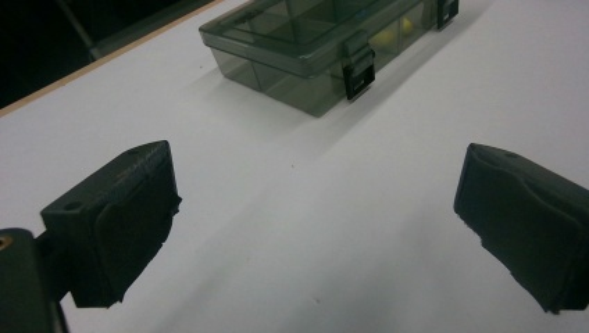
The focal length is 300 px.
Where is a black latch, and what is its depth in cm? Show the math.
Pixel: (359, 70)
Endpoints: (359, 32), (359, 92)
Span in pixels = 92 − 32 = 60 px
True span ≈ 4.0 cm
Distance = focal length × true span ÷ span in pixels = 300 × 4.0 ÷ 60 = 20.0 cm
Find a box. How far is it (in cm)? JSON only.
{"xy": [303, 50], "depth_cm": 18.2}
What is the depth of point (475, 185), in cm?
7.9
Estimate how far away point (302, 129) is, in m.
0.205
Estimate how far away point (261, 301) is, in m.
0.128
